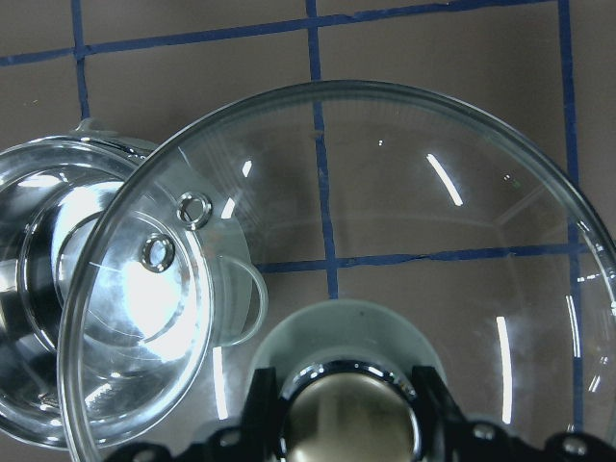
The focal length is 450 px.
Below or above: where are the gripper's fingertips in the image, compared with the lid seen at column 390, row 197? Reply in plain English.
The gripper's fingertips appear below the lid seen at column 390, row 197 in the image.
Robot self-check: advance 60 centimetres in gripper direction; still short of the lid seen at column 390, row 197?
no
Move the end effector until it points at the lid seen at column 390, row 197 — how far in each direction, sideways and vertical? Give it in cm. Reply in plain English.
The move is 6.5 centimetres right and 5.9 centimetres up.
